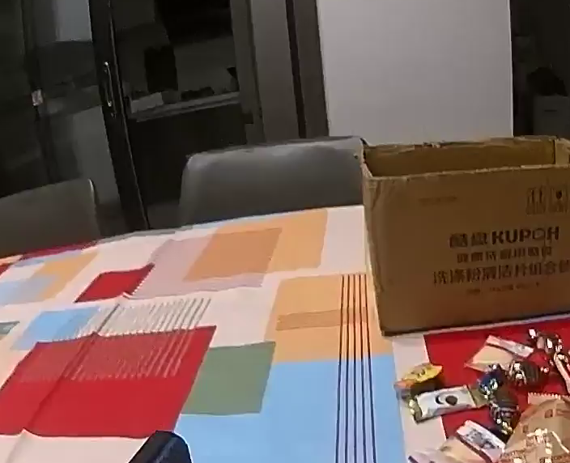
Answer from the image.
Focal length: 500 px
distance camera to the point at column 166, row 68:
3.84 m
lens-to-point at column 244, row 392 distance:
0.41 m
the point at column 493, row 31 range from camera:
1.37 m
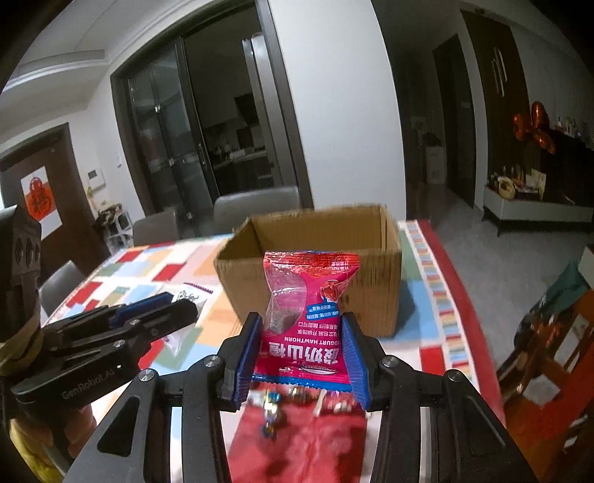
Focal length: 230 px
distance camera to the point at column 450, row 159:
2.55 m
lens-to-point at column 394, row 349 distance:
0.29 m
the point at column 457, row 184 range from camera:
2.49 m
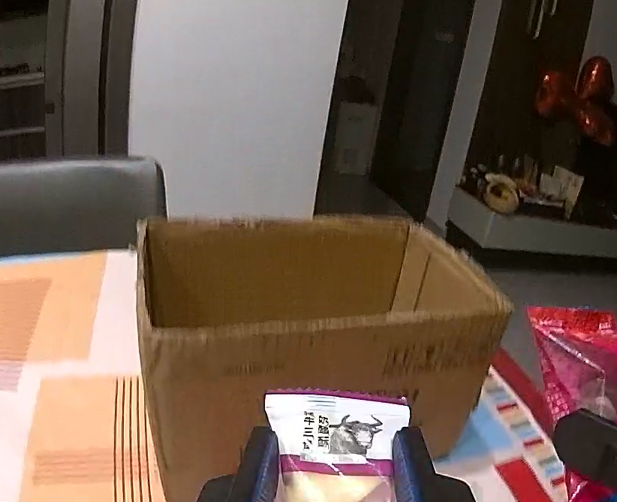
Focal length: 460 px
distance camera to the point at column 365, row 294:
0.42 m
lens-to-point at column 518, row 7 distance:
2.07 m
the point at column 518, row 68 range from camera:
2.24 m
